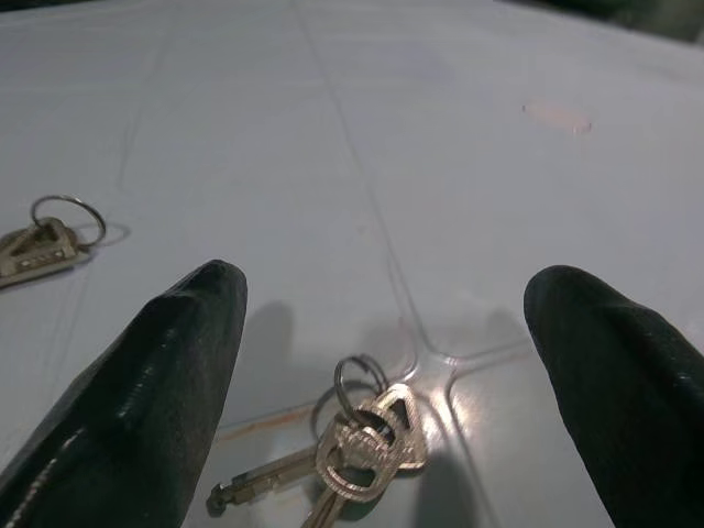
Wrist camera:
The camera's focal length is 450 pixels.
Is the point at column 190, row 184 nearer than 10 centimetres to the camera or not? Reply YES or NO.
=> NO
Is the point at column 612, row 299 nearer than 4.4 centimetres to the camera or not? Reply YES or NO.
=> NO
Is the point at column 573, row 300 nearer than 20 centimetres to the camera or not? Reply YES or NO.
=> YES
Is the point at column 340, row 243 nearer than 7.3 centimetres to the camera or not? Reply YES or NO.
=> NO
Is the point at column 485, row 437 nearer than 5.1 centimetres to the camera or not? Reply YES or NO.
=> NO
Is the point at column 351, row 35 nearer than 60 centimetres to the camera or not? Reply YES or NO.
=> YES
